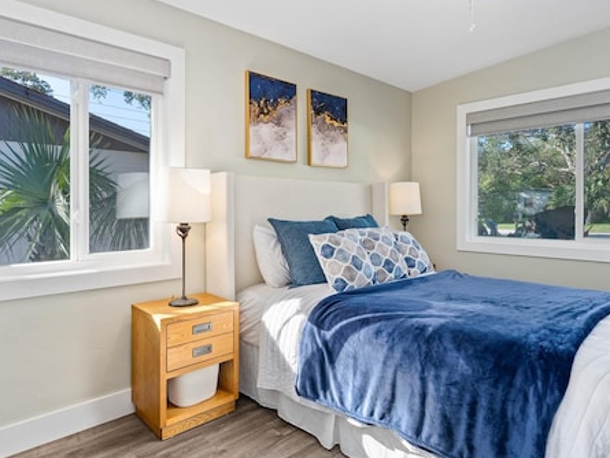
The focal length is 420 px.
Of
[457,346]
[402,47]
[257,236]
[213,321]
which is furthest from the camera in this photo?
[402,47]

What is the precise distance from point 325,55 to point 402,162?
1.52 m

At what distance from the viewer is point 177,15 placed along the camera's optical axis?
2.70 meters

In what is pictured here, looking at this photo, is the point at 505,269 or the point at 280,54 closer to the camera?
the point at 280,54

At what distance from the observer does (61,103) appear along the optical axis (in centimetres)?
238

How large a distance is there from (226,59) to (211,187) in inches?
36.9

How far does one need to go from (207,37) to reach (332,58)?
1.21 metres

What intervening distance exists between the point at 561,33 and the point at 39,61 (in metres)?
3.77

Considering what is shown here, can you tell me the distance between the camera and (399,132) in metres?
4.51

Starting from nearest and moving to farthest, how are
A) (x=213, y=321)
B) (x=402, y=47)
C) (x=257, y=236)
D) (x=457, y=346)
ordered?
(x=457, y=346) < (x=213, y=321) < (x=257, y=236) < (x=402, y=47)

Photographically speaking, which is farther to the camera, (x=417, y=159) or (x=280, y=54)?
(x=417, y=159)

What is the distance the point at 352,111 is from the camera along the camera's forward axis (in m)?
3.99

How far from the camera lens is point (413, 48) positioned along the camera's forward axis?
3596 millimetres

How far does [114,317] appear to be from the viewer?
247 centimetres

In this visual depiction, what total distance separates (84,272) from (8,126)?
0.86 m

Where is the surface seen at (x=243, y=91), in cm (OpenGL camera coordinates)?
(-46, 102, -309)

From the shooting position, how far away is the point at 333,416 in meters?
2.14

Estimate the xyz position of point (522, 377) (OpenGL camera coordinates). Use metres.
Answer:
(0.75, -0.51, -1.48)

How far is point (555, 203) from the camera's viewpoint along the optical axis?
3.84 meters

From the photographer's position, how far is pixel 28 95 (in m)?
2.26

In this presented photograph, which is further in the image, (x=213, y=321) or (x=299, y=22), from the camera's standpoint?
(x=299, y=22)

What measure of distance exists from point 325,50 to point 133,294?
7.91 feet

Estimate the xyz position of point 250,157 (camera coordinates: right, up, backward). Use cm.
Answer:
(-41, 54, -315)
